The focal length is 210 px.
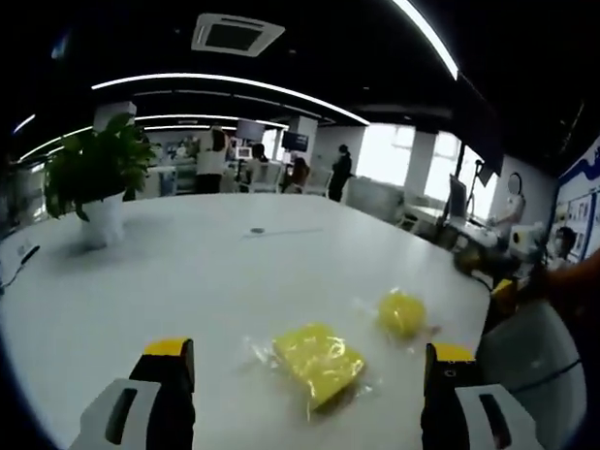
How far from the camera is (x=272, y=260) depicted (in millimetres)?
440

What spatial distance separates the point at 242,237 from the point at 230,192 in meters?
2.789

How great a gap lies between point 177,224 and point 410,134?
17.844 ft

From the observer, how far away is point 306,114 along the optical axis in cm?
589.4

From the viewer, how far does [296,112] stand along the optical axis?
5.746m

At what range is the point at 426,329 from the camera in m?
0.272

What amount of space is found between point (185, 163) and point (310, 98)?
2.947 metres

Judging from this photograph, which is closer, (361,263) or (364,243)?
(361,263)

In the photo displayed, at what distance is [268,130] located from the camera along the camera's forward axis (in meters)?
6.524

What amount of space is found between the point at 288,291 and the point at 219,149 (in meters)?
2.552

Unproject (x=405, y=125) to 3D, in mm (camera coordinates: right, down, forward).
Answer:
(2667, -2666, 4373)

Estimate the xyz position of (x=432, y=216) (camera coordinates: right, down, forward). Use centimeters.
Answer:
(140.0, -12.3, 185.3)

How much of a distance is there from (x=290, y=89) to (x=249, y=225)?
13.431 ft

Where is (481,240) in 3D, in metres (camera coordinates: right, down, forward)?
(0.835, 0.040, 0.673)

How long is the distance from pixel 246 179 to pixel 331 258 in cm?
261.0

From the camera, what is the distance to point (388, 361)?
0.210 m

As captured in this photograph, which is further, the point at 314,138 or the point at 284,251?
the point at 314,138

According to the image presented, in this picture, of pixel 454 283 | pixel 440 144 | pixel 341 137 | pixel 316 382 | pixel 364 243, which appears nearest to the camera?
pixel 316 382

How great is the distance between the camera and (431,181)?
401.1 centimetres

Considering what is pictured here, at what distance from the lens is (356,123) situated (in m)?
5.475

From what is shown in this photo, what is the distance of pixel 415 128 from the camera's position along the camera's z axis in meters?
4.182

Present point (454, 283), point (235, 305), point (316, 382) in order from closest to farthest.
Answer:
point (316, 382) → point (235, 305) → point (454, 283)

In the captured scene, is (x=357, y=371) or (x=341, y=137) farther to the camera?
(x=341, y=137)
